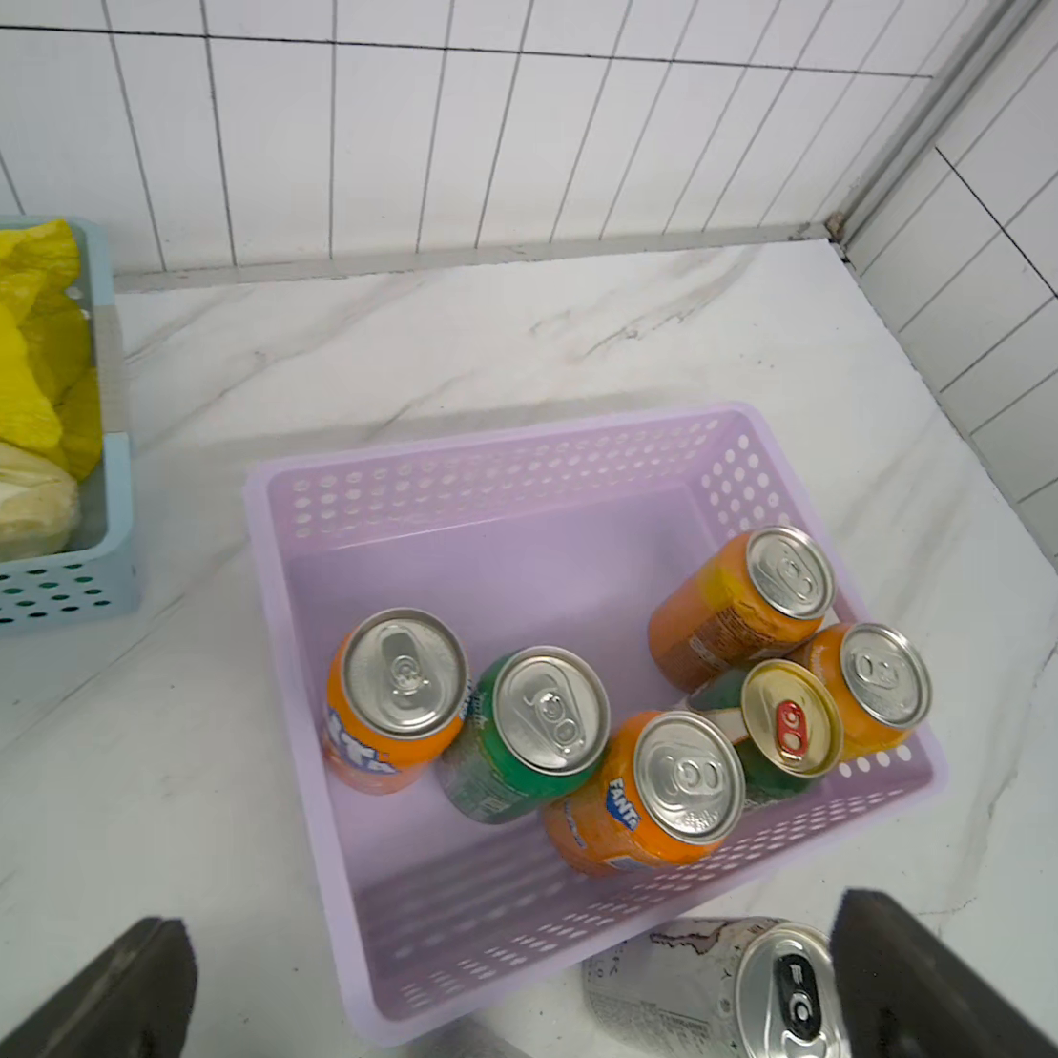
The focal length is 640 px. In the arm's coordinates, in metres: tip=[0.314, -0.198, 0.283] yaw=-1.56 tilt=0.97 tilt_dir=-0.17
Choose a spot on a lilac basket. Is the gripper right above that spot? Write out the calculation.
Lilac basket: at (542, 530)
Where the gripper would land: (358, 935)
Gap right in the picture ≈ 0.112 m
Gap up in the picture ≈ 0.231 m
Picture right, in the arm's axes = (cos(yaw), sin(yaw)) = (cos(-1.56), sin(-1.56)) = (0.011, -1.000)
Picture up, in the arm's axes = (-sin(yaw), cos(yaw)) = (1.000, 0.011)
Move = gap right · picture right + gap up · picture up = 0.112 · (0.011, -1.000) + 0.231 · (1.000, 0.011) = (0.232, -0.109) m
Target = tip + move = (0.314, -0.198) + (0.232, -0.109) = (0.546, -0.307) m
Distance to move = √(0.232² + (-0.109)²) = 0.256 m
Lined up (within 0.02 m)? 0.256 ≥ 0.02, so no
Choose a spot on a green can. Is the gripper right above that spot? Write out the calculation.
Green can: at (523, 757)
Where the gripper would land: (358, 935)
Gap right in the picture ≈ 0.059 m
Gap up in the picture ≈ 0.061 m
Picture right, in the arm's axes = (cos(yaw), sin(yaw)) = (cos(-1.56), sin(-1.56)) = (0.011, -1.000)
Picture up, in the arm's axes = (-sin(yaw), cos(yaw)) = (1.000, 0.011)
Move = gap right · picture right + gap up · picture up = 0.059 · (0.011, -1.000) + 0.061 · (1.000, 0.011) = (0.062, -0.058) m
Target = tip + move = (0.314, -0.198) + (0.062, -0.058) = (0.376, -0.256) m
Distance to move = √(0.062² + (-0.058)²) = 0.085 m
Lined up (within 0.02 m)? 0.085 ≥ 0.02, so no
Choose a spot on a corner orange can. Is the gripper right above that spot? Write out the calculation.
Corner orange can: at (396, 670)
Where the gripper would land: (358, 935)
Gap right in the picture ≈ 0.005 m
Gap up in the picture ≈ 0.091 m
Picture right, in the arm's axes = (cos(yaw), sin(yaw)) = (cos(-1.56), sin(-1.56)) = (0.011, -1.000)
Picture up, in the arm's axes = (-sin(yaw), cos(yaw)) = (1.000, 0.011)
Move = gap right · picture right + gap up · picture up = 0.005 · (0.011, -1.000) + 0.091 · (1.000, 0.011) = (0.091, -0.004) m
Target = tip + move = (0.314, -0.198) + (0.091, -0.004) = (0.405, -0.202) m
Distance to move = √(0.091² + (-0.004)²) = 0.091 m
Lined up (within 0.02 m)? 0.091 ≥ 0.02, so no
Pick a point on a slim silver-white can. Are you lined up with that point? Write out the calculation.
Slim silver-white can: at (714, 991)
Where the gripper would land: (358, 935)
Gap right in the picture ≈ 0.121 m
Gap up in the picture ≈ -0.016 m
Picture right, in the arm's axes = (cos(yaw), sin(yaw)) = (cos(-1.56), sin(-1.56)) = (0.011, -1.000)
Picture up, in the arm's axes = (-sin(yaw), cos(yaw)) = (1.000, 0.011)
Move = gap right · picture right + gap up · picture up = 0.121 · (0.011, -1.000) + (-0.016) · (1.000, 0.011) = (-0.015, -0.121) m
Target = tip + move = (0.314, -0.198) + (-0.015, -0.121) = (0.299, -0.319) m
Distance to move = √((-0.015)² + (-0.121)²) = 0.122 m
Lined up (within 0.02 m)? 0.122 ≥ 0.02, so no
